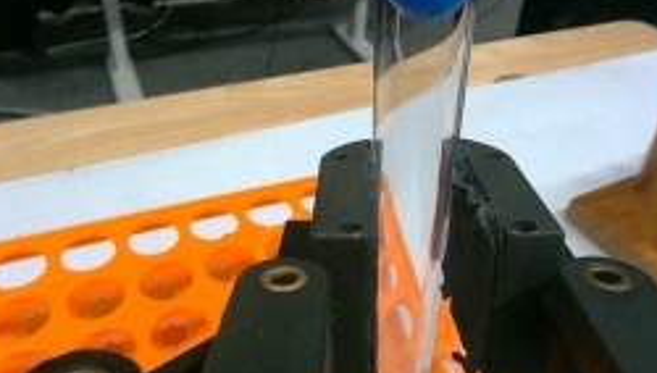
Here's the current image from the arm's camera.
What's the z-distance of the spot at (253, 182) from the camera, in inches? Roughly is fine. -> 13in.
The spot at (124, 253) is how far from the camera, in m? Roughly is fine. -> 0.21m.
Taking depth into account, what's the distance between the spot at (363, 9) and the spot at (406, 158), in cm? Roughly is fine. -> 184cm.
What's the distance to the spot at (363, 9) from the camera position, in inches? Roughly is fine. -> 72in.
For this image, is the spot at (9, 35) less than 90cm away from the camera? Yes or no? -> No.
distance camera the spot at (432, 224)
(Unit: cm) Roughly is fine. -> 8cm.
